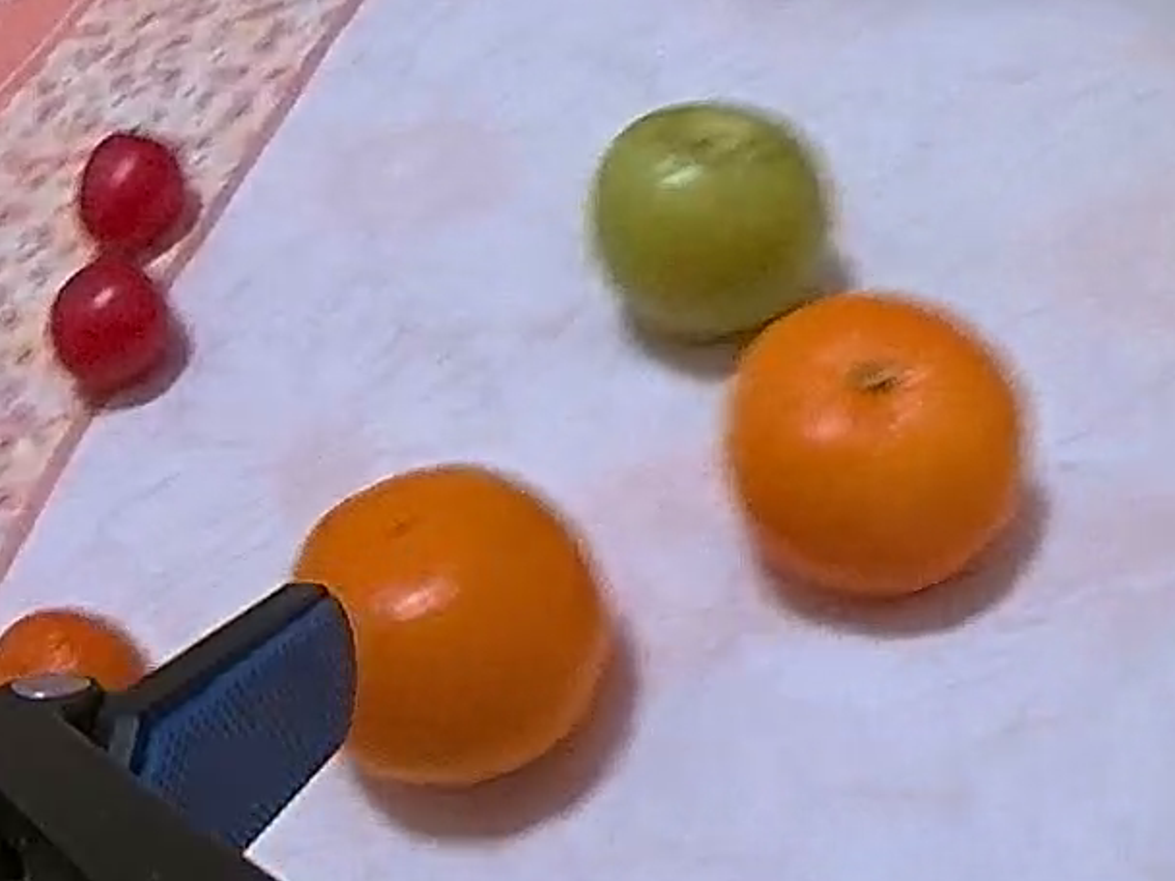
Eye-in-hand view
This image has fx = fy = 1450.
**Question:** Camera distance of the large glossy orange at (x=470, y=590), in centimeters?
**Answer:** 22.6 cm

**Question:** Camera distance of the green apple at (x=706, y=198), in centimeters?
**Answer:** 29.4 cm

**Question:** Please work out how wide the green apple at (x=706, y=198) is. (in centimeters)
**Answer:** 5.0 cm

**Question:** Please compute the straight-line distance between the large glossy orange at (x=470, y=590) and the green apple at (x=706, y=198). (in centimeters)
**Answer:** 10.1 cm

